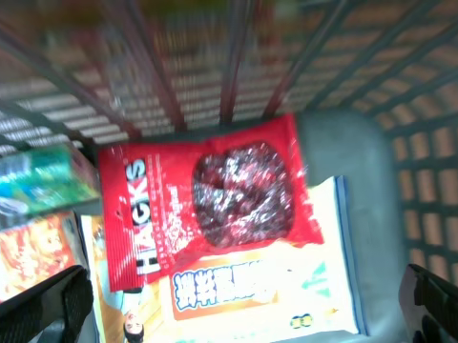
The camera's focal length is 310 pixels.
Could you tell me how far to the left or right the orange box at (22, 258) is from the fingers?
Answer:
166 millimetres to the left
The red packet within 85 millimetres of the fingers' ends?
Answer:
no
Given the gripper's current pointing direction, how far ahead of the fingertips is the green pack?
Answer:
113 millimetres
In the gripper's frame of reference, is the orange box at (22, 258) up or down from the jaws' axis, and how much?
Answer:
86 millimetres down
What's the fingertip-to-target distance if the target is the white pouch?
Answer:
196 millimetres
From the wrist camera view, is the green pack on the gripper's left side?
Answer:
yes
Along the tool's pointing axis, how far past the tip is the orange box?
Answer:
105 millimetres
